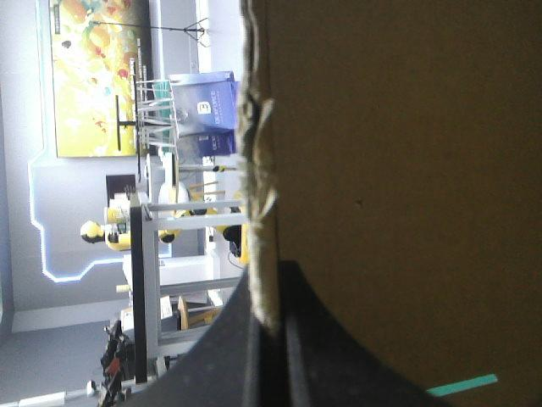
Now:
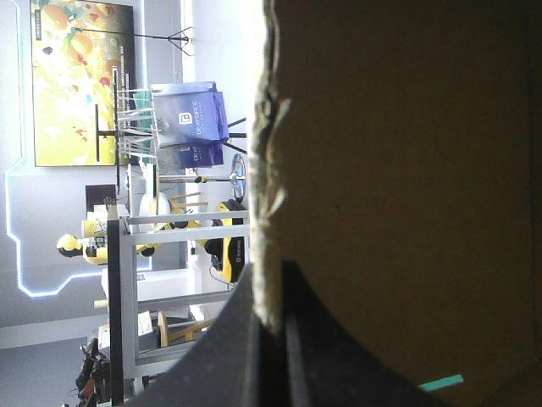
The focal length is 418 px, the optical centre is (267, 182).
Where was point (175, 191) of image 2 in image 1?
[193, 179]
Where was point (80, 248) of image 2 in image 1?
[102, 235]
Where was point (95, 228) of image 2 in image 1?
[117, 215]
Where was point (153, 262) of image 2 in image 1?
[173, 249]
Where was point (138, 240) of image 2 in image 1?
[159, 226]
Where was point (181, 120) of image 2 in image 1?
[200, 110]
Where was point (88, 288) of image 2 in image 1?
[110, 274]
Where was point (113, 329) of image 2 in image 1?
[137, 312]
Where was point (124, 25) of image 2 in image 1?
[140, 18]
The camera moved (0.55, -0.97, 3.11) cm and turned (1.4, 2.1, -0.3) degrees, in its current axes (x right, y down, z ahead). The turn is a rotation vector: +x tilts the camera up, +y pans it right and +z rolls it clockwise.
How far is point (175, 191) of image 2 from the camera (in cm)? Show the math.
Match in image 1: (193, 179)
Lens distortion: small
With the camera's turn undone = (193, 179) rotated by (-1.4, -2.1, 0.3) degrees = (177, 189)
Disparity in x = 177 - 175 = 2 px, too small to triangulate
Depth by eye ≈ 370.8 cm
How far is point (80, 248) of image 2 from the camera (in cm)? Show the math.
Match in image 1: (102, 235)
Lens distortion: small
With the camera's turn undone = (102, 235) rotated by (-1.4, -2.1, 0.3) degrees = (83, 245)
Disparity in x = 83 - 80 = 3 px, too small to triangulate
Depth by eye ≈ 278.9 cm
